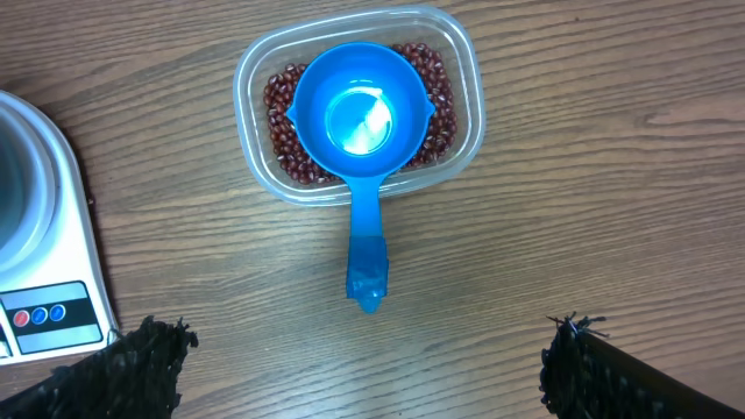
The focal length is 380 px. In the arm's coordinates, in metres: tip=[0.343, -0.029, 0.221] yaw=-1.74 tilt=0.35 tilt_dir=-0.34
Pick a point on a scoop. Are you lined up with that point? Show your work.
Scoop: pixel (361, 111)
Going straight down, the gripper lands at: (356, 242)
Gap right in the image ≈ 0.004 m
Gap up in the image ≈ 0.090 m
Image right, in the arm's axes = (cos(yaw), sin(yaw)) = (cos(-1.74), sin(-1.74)) = (-0.168, -0.986)
Image up, in the arm's axes = (-sin(yaw), cos(yaw)) = (0.986, -0.168)
Move = gap right · image right + gap up · image up = 0.004 · (-0.168, -0.986) + 0.090 · (0.986, -0.168) = (0.088, -0.019) m
New position = tip + move = (0.343, -0.029) + (0.088, -0.019) = (0.431, -0.048) m
Length of the move = √(0.088² + (-0.019)²) = 0.090 m
Lined up (within 0.02 m)? 0.090 ≥ 0.02, so no
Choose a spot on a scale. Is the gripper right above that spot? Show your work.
Scale: pixel (58, 321)
Going straight down, the gripper lands at: (356, 242)
Gap right in the image ≈ -0.239 m
Gap up in the image ≈ -0.074 m
Image right, in the arm's axes = (cos(yaw), sin(yaw)) = (cos(-1.74), sin(-1.74)) = (-0.168, -0.986)
Image up, in the arm's axes = (-sin(yaw), cos(yaw)) = (0.986, -0.168)
Move = gap right · image right + gap up · image up = -0.239 · (-0.168, -0.986) + (-0.074) · (0.986, -0.168) = (-0.033, 0.248) m
New position = tip + move = (0.343, -0.029) + (-0.033, 0.248) = (0.310, 0.219) m
Length of the move = √((-0.033)² + 0.248²) = 0.250 m
Lined up (within 0.02 m)? 0.250 ≥ 0.02, so no
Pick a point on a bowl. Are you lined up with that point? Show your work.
Bowl: pixel (417, 23)
Going straight down, the gripper lands at: (356, 242)
Gap right in the image ≈ 0.039 m
Gap up in the image ≈ 0.141 m
Image right, in the arm's axes = (cos(yaw), sin(yaw)) = (cos(-1.74), sin(-1.74)) = (-0.168, -0.986)
Image up, in the arm's axes = (-sin(yaw), cos(yaw)) = (0.986, -0.168)
Move = gap right · image right + gap up · image up = 0.039 · (-0.168, -0.986) + 0.141 · (0.986, -0.168) = (0.132, -0.062) m
New position = tip + move = (0.343, -0.029) + (0.132, -0.062) = (0.475, -0.091) m
Length of the move = √(0.132² + (-0.062)²) = 0.146 m
Lined up (within 0.02 m)? 0.146 ≥ 0.02, so no
